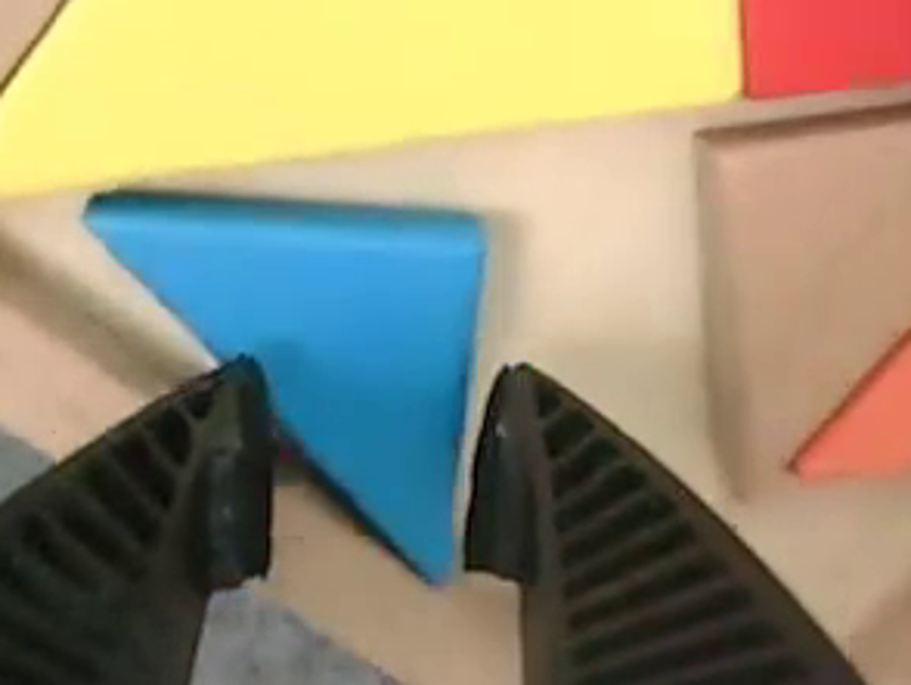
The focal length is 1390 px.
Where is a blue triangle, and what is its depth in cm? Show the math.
Pixel: (348, 299)
Edge pixels: (270, 387), (452, 214)
Apparent size = √((452 - 270)² + (387 - 214)²) = 251 px
True size ≈ 2.2 cm
Depth = focal length × true size / apparent size = 1390 × 2.2 / 251 = 12.2 cm
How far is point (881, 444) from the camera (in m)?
0.127
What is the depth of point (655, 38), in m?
0.115
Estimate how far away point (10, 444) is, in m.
0.132
